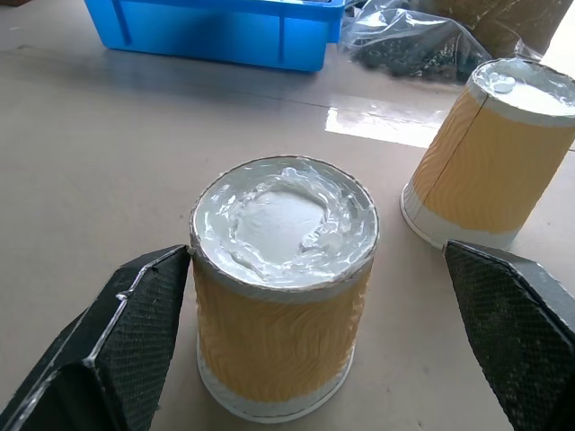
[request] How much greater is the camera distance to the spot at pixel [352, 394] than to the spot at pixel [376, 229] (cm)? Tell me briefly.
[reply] 3.4 cm farther.
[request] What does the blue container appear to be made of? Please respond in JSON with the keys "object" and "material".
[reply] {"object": "blue container", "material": "plastic"}
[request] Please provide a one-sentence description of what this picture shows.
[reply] Two cylindrical objects with wood-grain-patterned sides and pale, rough tops stand on a flat surface between the dark fingers of a gripper, with a blue container and a clear plastic bag behind them.
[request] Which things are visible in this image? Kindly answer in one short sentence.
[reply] Two wood-patterned cylinders, a blue container, a clear plastic bag and two black gripper fingers are visible.
